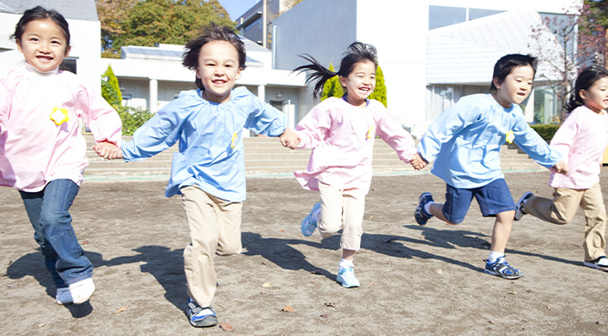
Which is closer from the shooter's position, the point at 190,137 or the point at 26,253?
the point at 190,137

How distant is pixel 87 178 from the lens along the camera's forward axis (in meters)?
12.6

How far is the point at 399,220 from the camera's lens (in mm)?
7320

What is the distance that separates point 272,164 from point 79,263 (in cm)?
1289

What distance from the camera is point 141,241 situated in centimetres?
566

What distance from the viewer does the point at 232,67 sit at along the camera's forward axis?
3578mm

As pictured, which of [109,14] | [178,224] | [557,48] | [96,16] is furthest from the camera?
[109,14]

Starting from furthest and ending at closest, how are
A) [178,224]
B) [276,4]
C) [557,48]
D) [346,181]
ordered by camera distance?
[276,4], [557,48], [178,224], [346,181]

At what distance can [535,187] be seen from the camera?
12.2 m

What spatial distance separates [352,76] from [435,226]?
3.35 m

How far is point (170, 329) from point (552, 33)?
28.5 meters

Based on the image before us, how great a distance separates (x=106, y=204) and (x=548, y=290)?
6922mm

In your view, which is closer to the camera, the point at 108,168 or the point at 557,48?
the point at 108,168

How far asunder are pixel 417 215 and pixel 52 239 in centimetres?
379

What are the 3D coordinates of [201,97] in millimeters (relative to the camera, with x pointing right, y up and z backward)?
(-715, 491, -3658)

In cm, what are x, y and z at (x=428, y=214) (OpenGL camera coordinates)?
(134, -50, -559)

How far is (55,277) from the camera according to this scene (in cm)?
369

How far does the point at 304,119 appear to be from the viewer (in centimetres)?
456

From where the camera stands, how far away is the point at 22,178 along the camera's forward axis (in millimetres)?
3422

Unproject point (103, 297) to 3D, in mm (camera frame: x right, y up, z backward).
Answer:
(-1441, -930, -3756)

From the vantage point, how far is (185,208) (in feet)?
11.5

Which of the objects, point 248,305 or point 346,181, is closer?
point 248,305

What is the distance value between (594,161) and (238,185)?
3549mm
